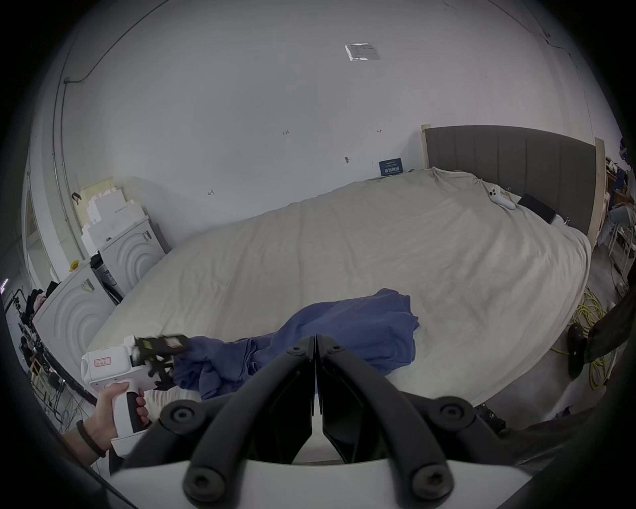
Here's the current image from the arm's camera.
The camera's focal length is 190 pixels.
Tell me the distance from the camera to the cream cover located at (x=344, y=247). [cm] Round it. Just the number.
53
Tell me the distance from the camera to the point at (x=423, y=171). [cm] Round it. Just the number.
101
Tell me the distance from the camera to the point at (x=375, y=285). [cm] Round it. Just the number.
37
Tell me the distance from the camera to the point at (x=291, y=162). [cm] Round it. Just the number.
115
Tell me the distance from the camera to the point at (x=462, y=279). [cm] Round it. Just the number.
30
